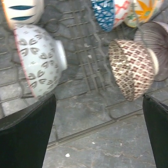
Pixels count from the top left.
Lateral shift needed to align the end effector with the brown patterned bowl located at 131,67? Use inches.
1.9 in to the right, approximately.
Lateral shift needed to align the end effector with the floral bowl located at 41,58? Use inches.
2.9 in to the left, approximately.
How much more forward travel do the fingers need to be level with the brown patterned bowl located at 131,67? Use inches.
3.2 in forward.
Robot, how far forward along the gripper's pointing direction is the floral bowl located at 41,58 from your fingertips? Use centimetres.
Approx. 7.2 cm.
